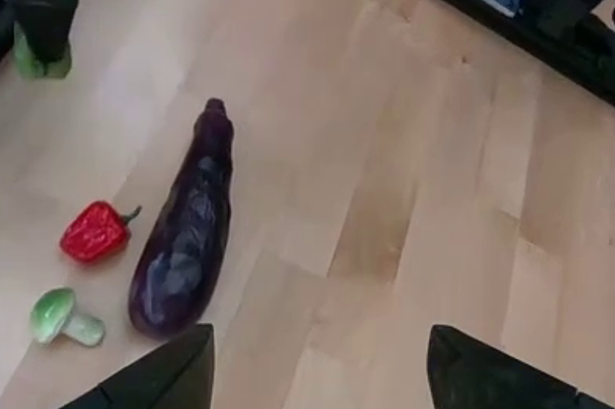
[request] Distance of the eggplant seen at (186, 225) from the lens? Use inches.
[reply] It's roughly 10.8 inches from the lens.
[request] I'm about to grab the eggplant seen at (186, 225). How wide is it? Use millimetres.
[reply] I'd say 41 millimetres.
